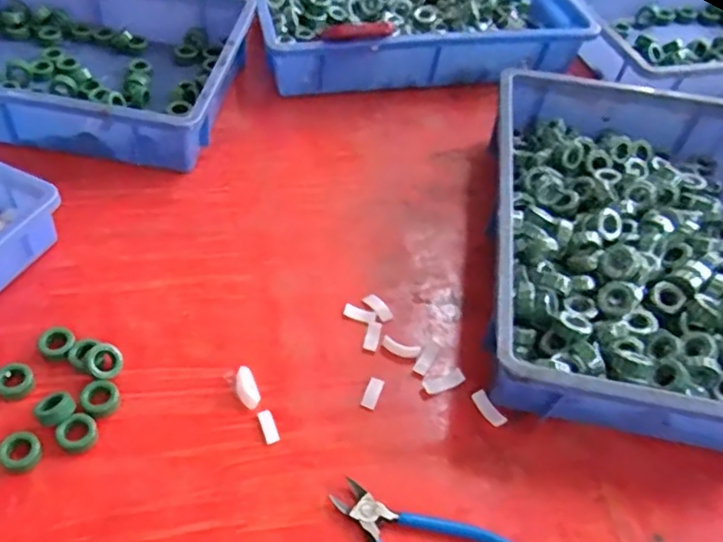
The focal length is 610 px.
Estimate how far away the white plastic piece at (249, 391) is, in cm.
52.6
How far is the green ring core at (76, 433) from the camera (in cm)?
48.8
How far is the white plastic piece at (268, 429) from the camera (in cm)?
51.1
